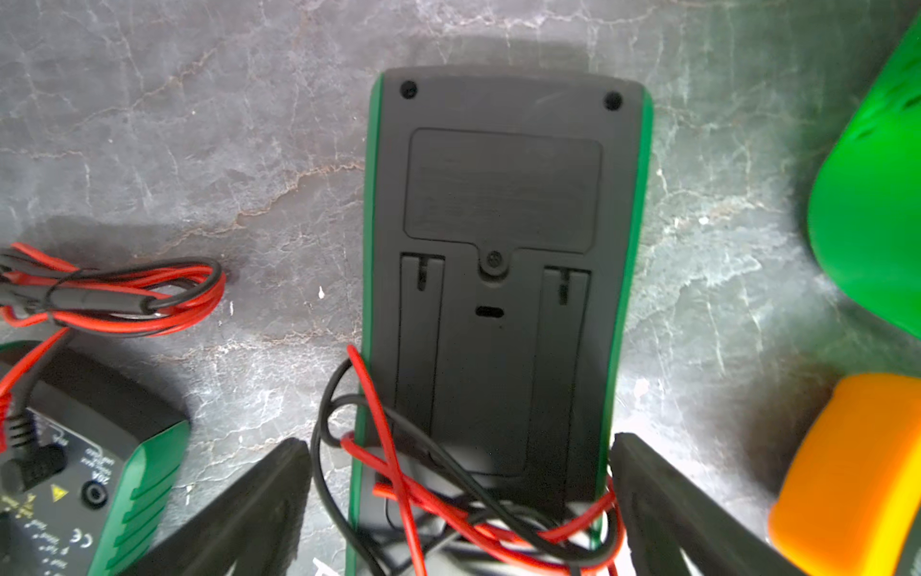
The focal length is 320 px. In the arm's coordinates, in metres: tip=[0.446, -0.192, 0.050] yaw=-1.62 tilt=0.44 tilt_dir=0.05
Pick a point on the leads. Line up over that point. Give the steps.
Leads: at (449, 523)
Going straight down, the gripper lands at: (460, 457)
Error right in the picture: about -0.002 m
Error up in the picture: about -0.015 m
Picture right, in the arm's axes = (cos(yaw), sin(yaw)) = (cos(-1.62), sin(-1.62)) = (-0.049, -0.999)
Picture up, in the arm's axes = (-sin(yaw), cos(yaw)) = (0.999, -0.049)
Move = error right * picture right + error up * picture up = -0.002 * (-0.049, -0.999) + (-0.015) * (0.999, -0.049) = (-0.015, 0.003) m
Goal = tip + move = (0.446, -0.192) + (-0.015, 0.003) = (0.431, -0.189) m
Distance to move = sqrt((-0.015)^2 + 0.003^2) = 0.015 m
Lined up before moving (within 0.02 m)? 0.015 < 0.02, so yes
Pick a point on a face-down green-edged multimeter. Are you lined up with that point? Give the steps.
Face-down green-edged multimeter: at (504, 249)
Going straight down, the gripper lands at: (460, 457)
Error right in the picture: about 0.013 m
Error up in the picture: about 0.058 m
Picture right, in the arm's axes = (cos(yaw), sin(yaw)) = (cos(-1.62), sin(-1.62)) = (-0.049, -0.999)
Picture up, in the arm's axes = (-sin(yaw), cos(yaw)) = (0.999, -0.049)
Move = error right * picture right + error up * picture up = 0.013 * (-0.049, -0.999) + 0.058 * (0.999, -0.049) = (0.057, -0.016) m
Goal = tip + move = (0.446, -0.192) + (0.057, -0.016) = (0.503, -0.208) m
Distance to move = sqrt(0.057^2 + (-0.016)^2) = 0.059 m
Lined up (within 0.02 m)? 0.059 >= 0.02, so no
